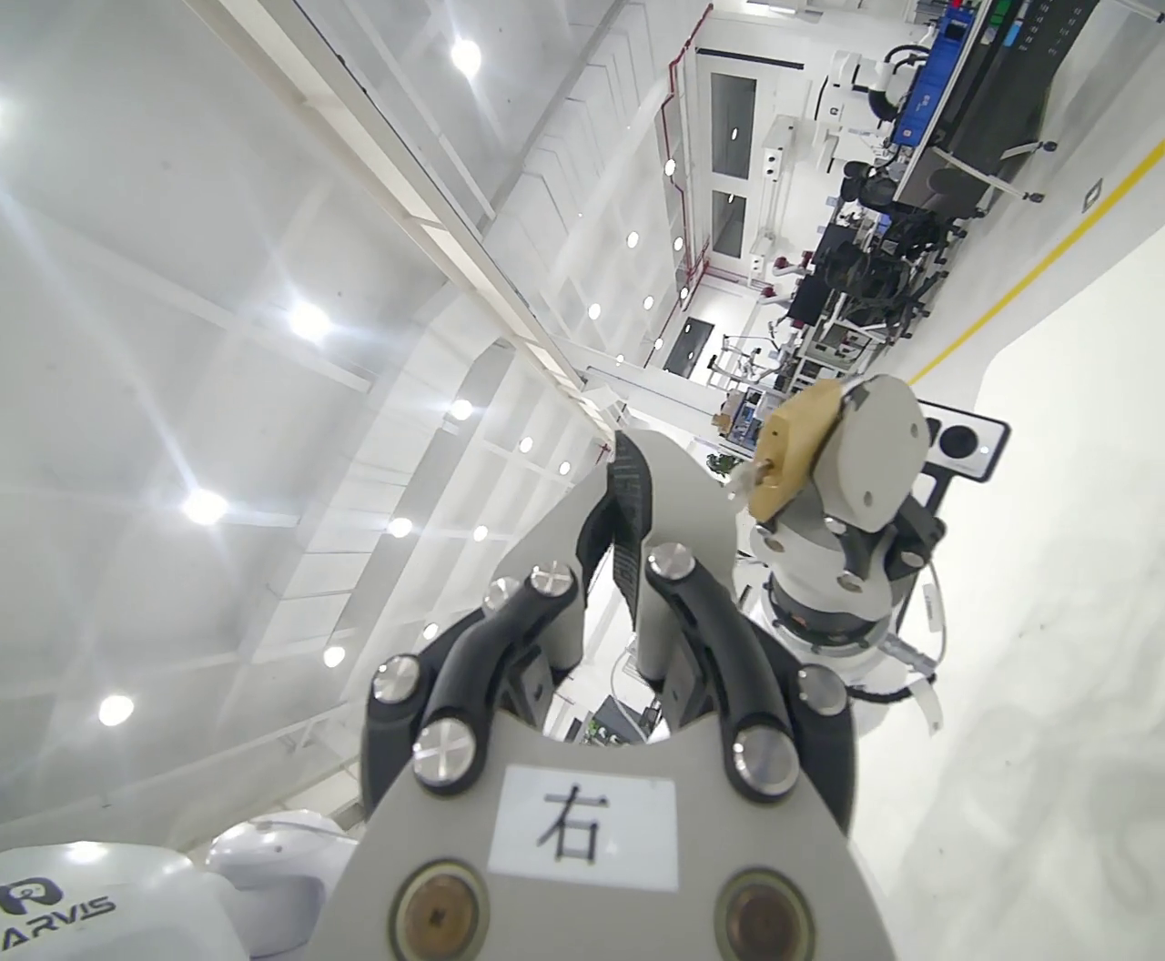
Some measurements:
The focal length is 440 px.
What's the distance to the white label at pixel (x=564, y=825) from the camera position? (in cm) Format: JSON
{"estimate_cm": 5.1}
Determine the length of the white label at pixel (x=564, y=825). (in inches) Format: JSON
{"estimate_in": 0.9}
